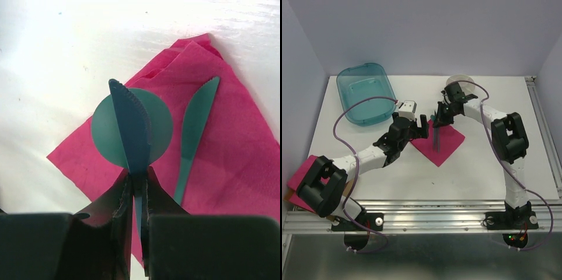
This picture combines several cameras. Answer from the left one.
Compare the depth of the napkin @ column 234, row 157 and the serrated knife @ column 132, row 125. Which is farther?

napkin

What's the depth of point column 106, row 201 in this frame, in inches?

3.5

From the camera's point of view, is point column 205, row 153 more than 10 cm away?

Yes.

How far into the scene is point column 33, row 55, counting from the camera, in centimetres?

21.2

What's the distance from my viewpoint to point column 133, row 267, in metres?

0.082

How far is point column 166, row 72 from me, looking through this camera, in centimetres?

13.7

